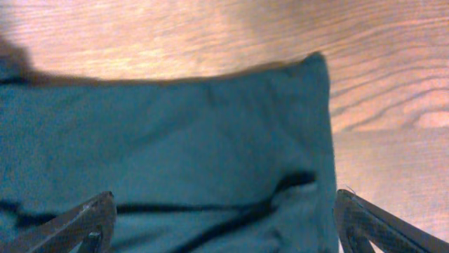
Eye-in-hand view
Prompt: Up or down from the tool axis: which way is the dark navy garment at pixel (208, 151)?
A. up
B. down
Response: B

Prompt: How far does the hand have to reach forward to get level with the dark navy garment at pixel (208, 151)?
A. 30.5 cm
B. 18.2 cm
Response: B

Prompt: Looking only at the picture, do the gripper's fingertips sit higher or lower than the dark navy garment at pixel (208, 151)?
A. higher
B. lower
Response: B

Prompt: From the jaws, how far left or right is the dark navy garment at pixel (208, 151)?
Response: Left by 2.0 cm.

